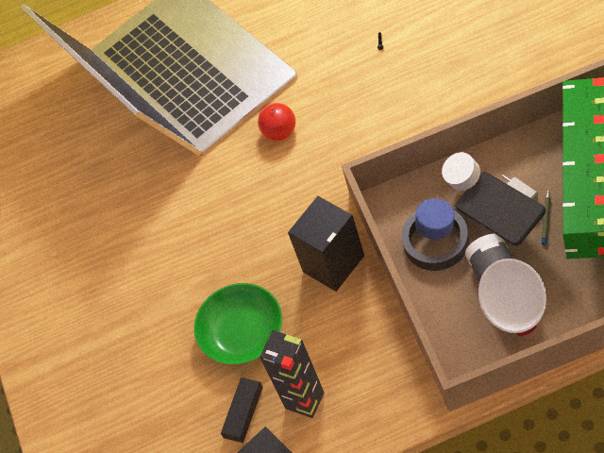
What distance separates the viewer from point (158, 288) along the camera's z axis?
81.18 inches

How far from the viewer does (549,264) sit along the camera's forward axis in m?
1.956

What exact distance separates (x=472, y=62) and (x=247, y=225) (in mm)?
449

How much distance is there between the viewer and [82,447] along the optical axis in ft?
6.393

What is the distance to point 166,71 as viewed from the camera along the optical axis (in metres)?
2.260

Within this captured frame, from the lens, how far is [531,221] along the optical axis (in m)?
1.902

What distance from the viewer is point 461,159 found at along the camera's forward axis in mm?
2003

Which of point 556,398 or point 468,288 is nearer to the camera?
point 468,288

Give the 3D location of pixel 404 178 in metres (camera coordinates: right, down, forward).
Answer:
(0.157, -0.073, 2.076)

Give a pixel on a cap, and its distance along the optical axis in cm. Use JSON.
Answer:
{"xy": [461, 171], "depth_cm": 199.5}

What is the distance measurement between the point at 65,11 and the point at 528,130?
2.755 ft

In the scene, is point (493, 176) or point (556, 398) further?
point (556, 398)

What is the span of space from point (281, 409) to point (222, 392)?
0.308 feet

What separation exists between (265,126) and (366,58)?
0.721 ft

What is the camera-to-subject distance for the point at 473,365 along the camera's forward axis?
1898 mm

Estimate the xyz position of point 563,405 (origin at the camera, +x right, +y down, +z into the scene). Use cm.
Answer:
(49.1, 33.5, 253.0)

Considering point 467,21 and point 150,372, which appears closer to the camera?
point 150,372

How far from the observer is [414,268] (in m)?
1.994
